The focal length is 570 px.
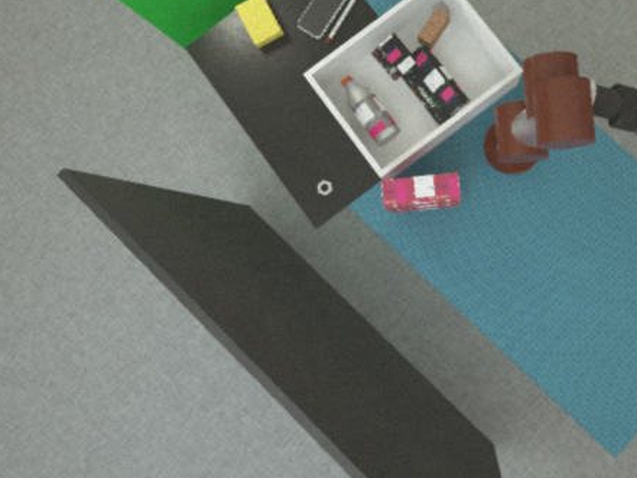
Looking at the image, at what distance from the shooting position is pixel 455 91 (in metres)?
1.266

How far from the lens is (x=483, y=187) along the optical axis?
1.329 meters

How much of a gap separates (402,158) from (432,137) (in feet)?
0.268

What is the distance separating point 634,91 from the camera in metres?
1.030

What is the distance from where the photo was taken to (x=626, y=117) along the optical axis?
1013mm

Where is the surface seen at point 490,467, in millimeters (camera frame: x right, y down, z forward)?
(538, 709, 1798)

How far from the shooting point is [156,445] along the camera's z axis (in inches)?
93.29

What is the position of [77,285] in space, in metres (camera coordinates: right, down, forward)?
(-0.927, 0.169, 2.452)

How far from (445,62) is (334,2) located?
32.3cm

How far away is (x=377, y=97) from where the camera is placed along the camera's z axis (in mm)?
1384

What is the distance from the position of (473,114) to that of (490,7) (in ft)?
3.491

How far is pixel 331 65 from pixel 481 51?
0.372 metres

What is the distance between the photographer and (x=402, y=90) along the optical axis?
4.498 ft

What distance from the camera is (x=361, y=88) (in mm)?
1332

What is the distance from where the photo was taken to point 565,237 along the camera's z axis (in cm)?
128.6

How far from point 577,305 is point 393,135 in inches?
23.16

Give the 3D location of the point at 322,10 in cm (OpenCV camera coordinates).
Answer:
(1.0, -57.6, 141.2)
